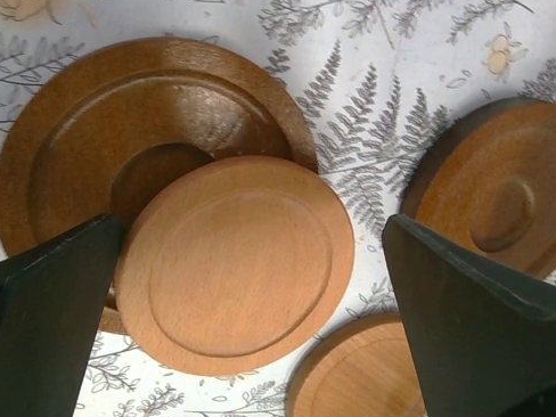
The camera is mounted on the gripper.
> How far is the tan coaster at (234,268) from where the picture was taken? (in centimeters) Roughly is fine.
About 16 cm.
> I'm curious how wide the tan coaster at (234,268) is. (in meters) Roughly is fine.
It's about 0.09 m across.
